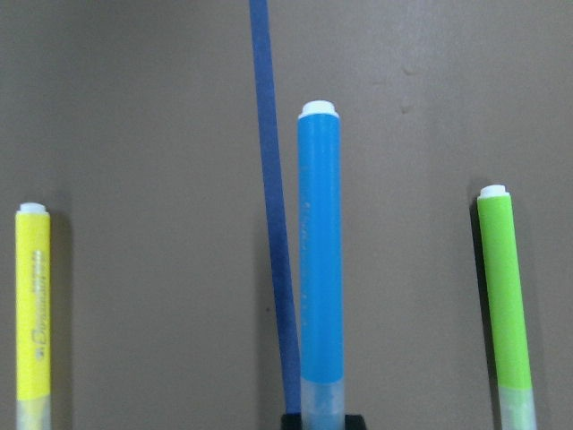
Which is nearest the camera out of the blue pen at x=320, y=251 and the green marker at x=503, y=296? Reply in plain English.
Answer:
It's the blue pen.
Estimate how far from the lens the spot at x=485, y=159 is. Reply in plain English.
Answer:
Approximately 20.5 cm.
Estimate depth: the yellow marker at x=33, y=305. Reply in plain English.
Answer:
I'd estimate 19.8 cm.
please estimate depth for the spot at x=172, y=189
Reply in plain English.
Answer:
I'd estimate 20.9 cm.
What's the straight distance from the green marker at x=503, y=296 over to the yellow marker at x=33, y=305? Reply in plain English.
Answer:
Around 22.2 cm.
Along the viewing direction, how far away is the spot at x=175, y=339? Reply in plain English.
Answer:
Estimated at 20.3 cm.
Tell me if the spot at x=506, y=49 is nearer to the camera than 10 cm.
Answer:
No.
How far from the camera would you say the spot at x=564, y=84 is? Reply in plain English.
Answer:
Looks like 20.7 cm.
